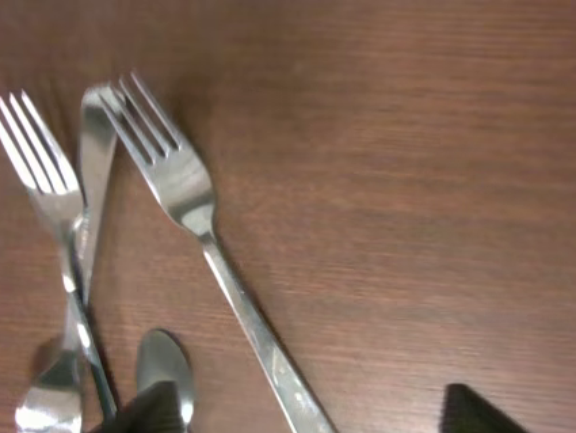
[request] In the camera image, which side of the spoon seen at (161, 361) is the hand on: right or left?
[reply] right
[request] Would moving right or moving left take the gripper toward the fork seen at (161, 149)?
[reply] left
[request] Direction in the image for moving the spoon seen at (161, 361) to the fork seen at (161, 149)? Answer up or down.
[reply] up
